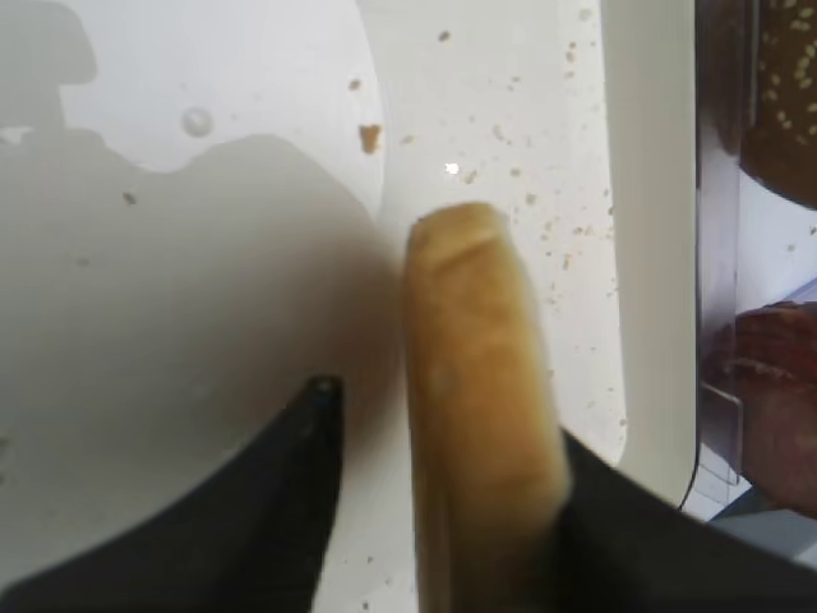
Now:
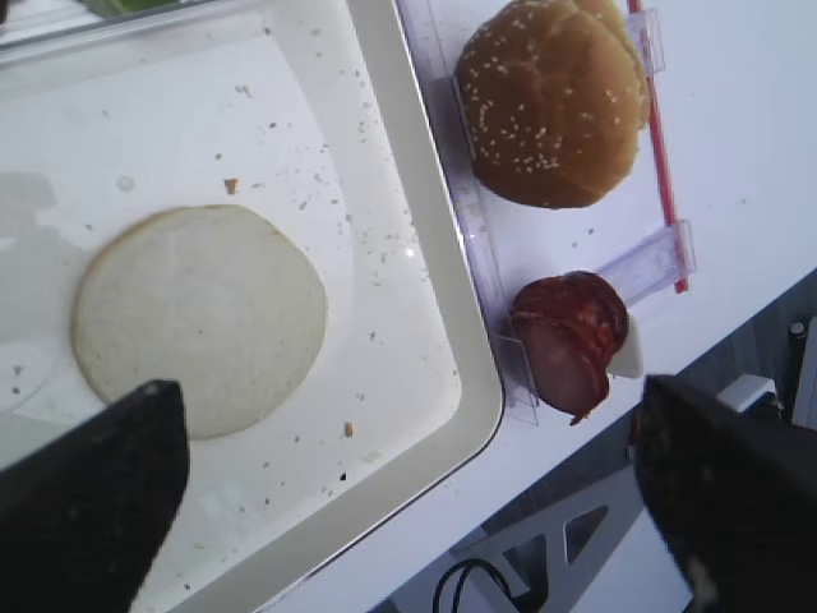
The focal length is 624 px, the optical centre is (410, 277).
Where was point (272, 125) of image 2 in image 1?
[447, 35]
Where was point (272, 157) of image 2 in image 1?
[439, 92]
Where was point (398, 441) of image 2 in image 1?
hidden
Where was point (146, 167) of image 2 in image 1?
[236, 93]
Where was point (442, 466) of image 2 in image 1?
hidden
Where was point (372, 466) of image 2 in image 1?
hidden
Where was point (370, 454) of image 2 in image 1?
hidden
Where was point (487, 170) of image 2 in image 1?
[773, 149]
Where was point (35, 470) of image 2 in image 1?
on the gripper
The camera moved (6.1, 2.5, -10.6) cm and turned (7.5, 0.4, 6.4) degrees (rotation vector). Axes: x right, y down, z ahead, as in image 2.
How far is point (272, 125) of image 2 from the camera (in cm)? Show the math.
Match in image 1: (447, 35)
Lens distortion: small
Without the rotation = (447, 35) rotated by (-7.5, -0.4, -6.4) degrees = (420, 123)
Shift in x = 420 - 272 = 148 px
Pixels from centre = 420 - 410 = 10 px
Depth = (focal length × move right - pixels from centre × move ahead) / shift = (624 × 6.1 - 10 × (-10.6)) / 148 = (3806.4 - (-106)) / 148 = 3912.4 / 148 = 26.4 cm
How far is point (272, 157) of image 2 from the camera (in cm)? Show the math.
Match in image 1: (439, 92)
Lens distortion: small
Without the rotation = (439, 92) rotated by (-7.5, -0.4, -6.4) degrees = (418, 176)
Shift in x = 418 - 272 = 146 px
Pixels from centre = 418 - 410 = 8 px
Depth = (focal length × move right - pixels from centre × move ahead) / shift = (624 × 6.1 - 8 × (-10.6)) / 146 = (3806.4 - (-84.8)) / 146 = 3891.2 / 146 = 26.7 cm
